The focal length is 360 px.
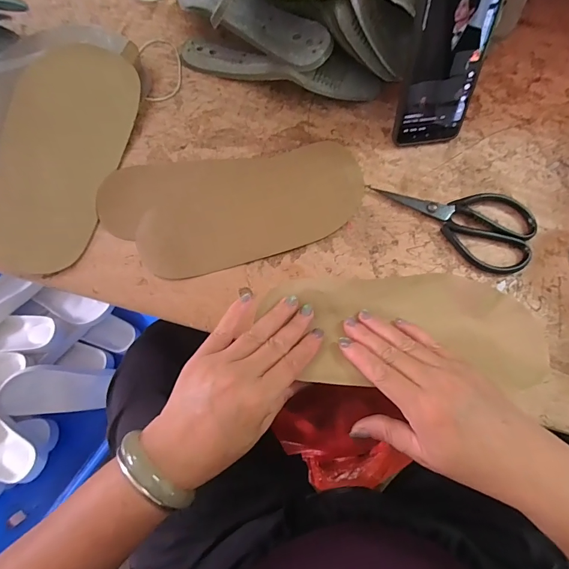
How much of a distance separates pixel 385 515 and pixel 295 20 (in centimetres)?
54.3

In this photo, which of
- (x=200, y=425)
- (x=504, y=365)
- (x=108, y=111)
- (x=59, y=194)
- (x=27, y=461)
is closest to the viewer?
(x=200, y=425)

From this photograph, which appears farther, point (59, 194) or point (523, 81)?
point (523, 81)

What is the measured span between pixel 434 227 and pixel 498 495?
246mm

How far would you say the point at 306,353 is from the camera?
0.294 m

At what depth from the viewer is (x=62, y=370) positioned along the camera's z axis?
2.615ft

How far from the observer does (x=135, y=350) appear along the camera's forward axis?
1.746 feet

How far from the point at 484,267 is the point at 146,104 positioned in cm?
41.9

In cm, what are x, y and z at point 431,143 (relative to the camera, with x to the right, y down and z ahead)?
(17.1, -16.5, 41.9)

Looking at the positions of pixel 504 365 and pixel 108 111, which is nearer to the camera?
pixel 504 365

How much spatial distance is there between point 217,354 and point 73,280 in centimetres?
18.2

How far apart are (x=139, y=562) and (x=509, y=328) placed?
1.552 feet

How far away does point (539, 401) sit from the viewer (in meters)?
0.332

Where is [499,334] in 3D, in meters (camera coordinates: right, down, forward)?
(0.190, 0.044, 0.318)

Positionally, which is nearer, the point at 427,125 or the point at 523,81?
the point at 427,125

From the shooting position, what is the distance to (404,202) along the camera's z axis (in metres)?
0.388

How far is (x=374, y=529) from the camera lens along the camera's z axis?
1.191ft

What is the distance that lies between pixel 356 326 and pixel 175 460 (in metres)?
0.176

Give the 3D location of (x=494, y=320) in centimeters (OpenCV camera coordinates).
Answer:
(18.8, 3.3, 32.2)

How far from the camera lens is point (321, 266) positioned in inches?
14.35

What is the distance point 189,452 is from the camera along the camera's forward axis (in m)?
0.256

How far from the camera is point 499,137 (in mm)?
425

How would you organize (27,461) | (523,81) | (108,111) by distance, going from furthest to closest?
(27,461) > (523,81) > (108,111)
